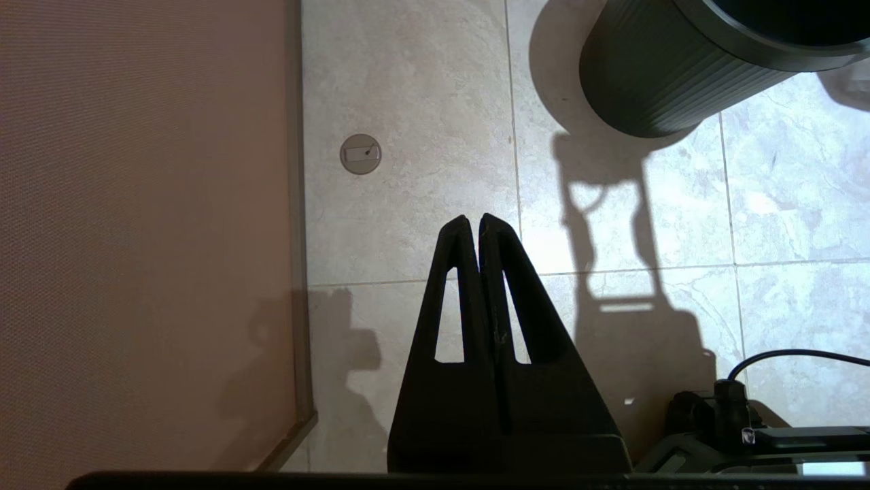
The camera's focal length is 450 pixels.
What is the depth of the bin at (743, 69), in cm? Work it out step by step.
Actual size ≈ 29.6 cm
Edges: (579, 69), (837, 69)
Size in pixels = 837 − 579 = 258 px
Distance = focal length × actual size / size in pixels = 450 × 29.6 / 258 = 51.6 cm
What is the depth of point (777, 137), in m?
0.64
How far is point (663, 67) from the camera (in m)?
0.47
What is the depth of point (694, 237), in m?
0.63
